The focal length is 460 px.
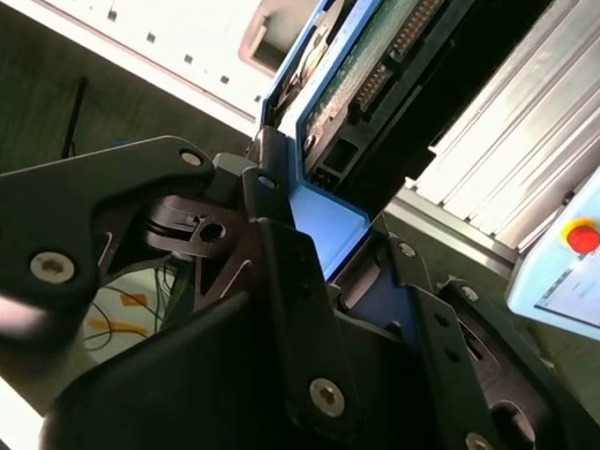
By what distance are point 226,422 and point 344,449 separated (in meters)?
0.018

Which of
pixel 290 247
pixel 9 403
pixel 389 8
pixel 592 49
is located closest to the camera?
pixel 9 403

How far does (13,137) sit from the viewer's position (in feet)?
4.420

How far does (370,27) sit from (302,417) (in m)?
0.113

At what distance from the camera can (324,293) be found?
87mm

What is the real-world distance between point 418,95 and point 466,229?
46.2 centimetres

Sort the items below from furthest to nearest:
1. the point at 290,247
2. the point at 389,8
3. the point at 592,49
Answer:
the point at 592,49 → the point at 389,8 → the point at 290,247

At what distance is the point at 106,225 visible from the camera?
0.282 feet

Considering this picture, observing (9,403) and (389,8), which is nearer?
(9,403)

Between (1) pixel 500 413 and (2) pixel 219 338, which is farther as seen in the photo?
(1) pixel 500 413

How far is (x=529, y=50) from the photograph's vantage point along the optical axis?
435 mm

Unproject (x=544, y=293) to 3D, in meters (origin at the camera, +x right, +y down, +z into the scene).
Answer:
(0.285, 0.080, 0.549)

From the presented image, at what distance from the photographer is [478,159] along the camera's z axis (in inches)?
19.59

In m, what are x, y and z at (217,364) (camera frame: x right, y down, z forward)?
(-0.013, 0.021, 0.070)

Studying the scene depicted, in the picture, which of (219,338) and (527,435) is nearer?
(219,338)

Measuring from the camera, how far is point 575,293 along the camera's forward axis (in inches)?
21.77

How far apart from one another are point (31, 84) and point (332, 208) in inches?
56.40

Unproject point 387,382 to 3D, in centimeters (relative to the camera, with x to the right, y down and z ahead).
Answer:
(1.6, 2.9, 8.6)

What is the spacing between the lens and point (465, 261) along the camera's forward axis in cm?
160.4

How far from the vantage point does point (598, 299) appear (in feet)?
1.842

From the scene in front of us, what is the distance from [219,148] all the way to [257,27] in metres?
0.986

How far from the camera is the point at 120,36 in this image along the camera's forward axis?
0.423 metres

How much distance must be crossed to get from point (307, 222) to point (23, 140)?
4.960 ft
